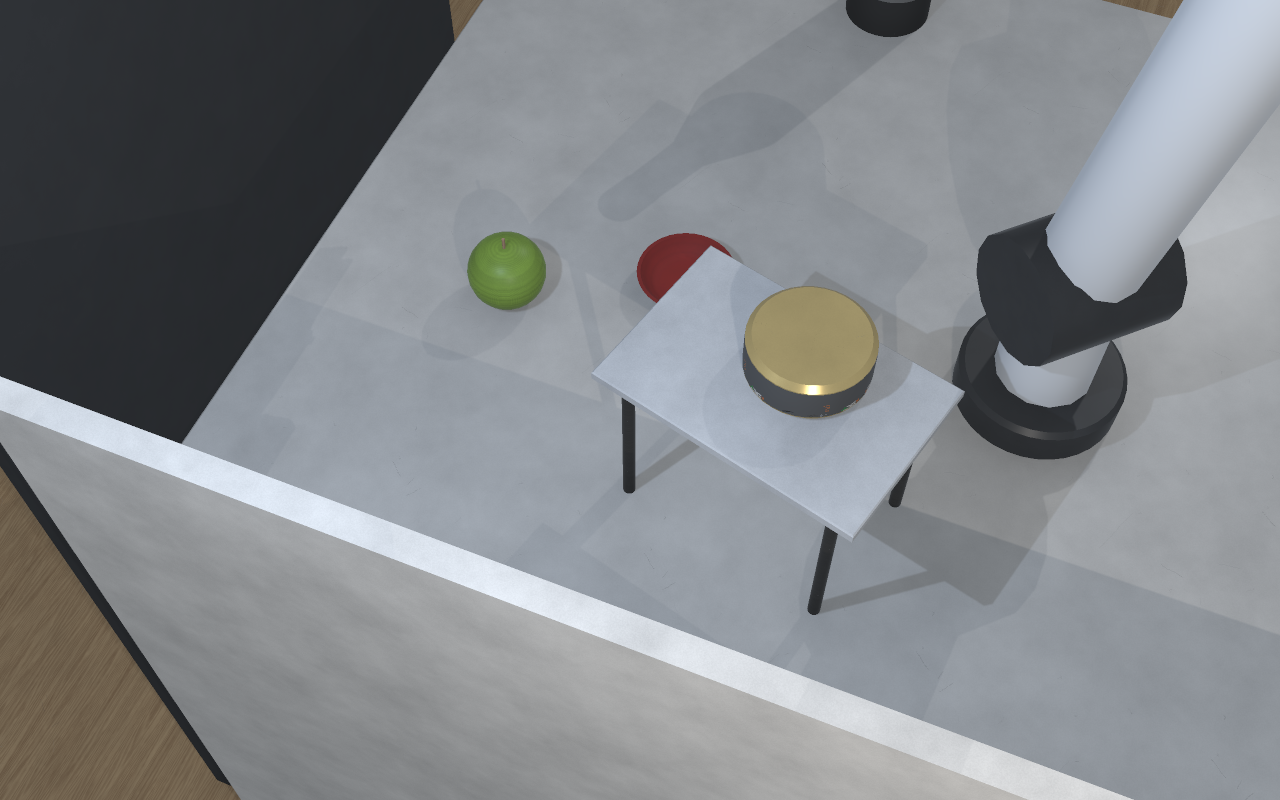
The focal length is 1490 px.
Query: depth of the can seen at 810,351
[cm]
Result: approx. 94 cm
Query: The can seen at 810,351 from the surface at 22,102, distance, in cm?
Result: approx. 61 cm
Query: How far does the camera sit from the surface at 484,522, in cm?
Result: approx. 108 cm
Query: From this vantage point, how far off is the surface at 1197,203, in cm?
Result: approx. 88 cm
